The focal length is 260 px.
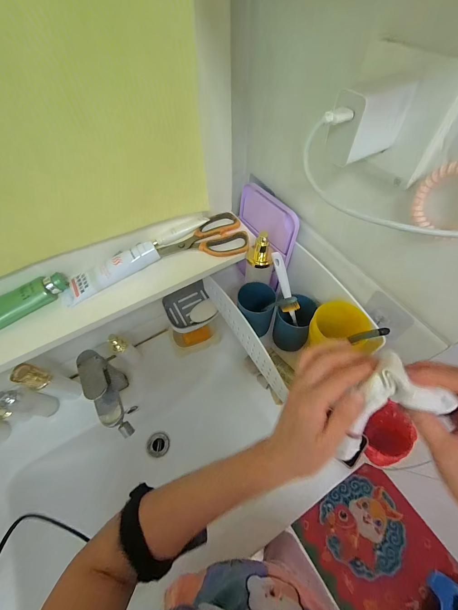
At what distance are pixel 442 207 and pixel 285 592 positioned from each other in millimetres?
509

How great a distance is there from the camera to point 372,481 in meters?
1.124

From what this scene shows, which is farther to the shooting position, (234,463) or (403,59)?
(234,463)

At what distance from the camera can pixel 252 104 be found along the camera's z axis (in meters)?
0.380

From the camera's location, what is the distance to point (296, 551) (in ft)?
2.013

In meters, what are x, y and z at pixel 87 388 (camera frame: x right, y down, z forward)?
(-0.255, 0.150, 0.460)

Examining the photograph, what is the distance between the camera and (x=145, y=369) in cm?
68.7

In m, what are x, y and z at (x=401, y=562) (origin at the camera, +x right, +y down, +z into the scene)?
(0.645, 0.966, 0.958)

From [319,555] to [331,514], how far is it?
0.148 metres

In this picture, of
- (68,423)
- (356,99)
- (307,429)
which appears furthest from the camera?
(68,423)

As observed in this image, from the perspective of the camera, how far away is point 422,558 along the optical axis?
3.096 ft

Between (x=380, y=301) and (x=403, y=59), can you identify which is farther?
(x=380, y=301)

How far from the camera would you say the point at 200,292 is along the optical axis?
61.0 centimetres

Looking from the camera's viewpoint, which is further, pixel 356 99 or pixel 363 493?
pixel 363 493

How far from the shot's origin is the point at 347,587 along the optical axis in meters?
0.956

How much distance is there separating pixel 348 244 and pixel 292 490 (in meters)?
0.485

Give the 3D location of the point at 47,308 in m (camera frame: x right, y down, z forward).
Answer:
(-0.268, 0.006, 0.378)

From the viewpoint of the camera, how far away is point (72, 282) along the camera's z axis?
38.7 cm

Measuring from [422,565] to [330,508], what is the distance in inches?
12.86

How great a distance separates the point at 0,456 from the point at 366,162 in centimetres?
86.0

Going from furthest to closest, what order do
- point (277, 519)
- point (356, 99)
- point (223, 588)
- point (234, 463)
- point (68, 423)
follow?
1. point (68, 423)
2. point (277, 519)
3. point (223, 588)
4. point (234, 463)
5. point (356, 99)

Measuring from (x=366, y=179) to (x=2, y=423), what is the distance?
81.1 cm

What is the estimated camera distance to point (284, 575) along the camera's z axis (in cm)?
37.8
